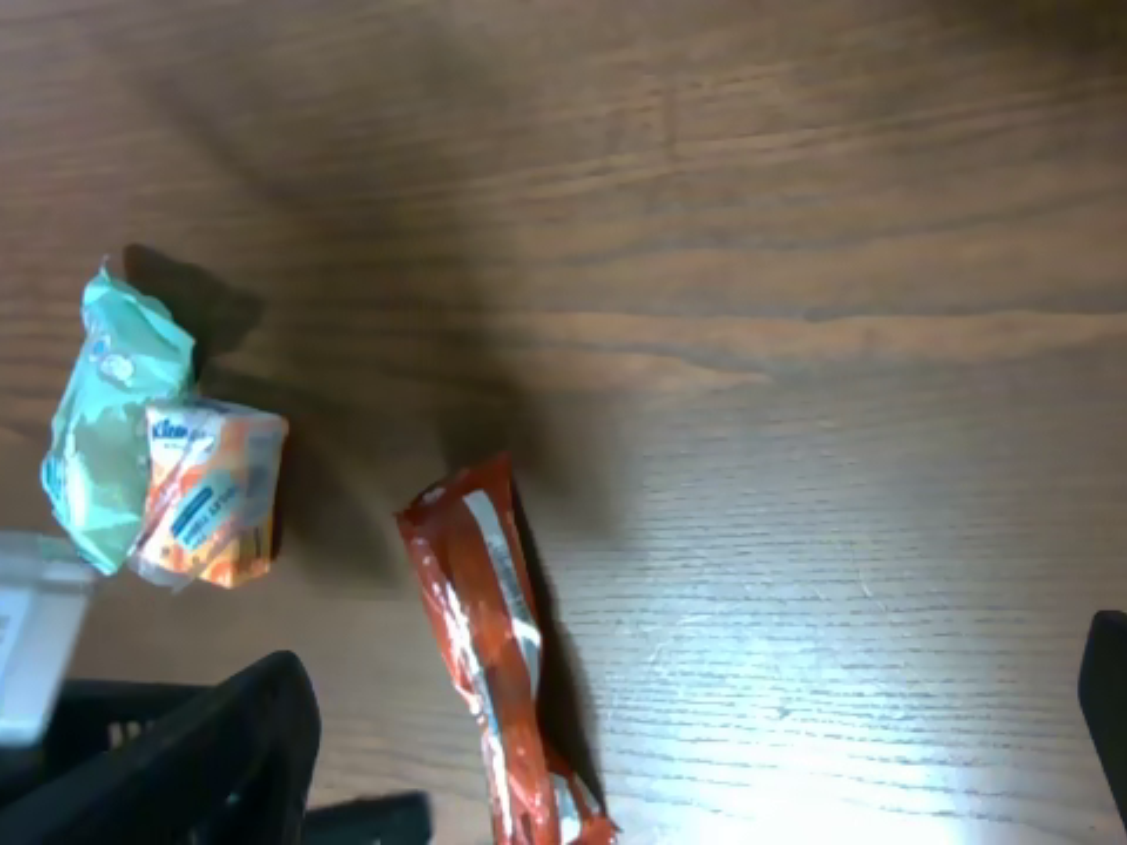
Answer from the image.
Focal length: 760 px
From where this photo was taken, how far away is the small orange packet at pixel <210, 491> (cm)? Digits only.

31.1

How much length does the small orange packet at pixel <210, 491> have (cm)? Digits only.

7.6

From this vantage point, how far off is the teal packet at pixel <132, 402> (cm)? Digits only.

31.2

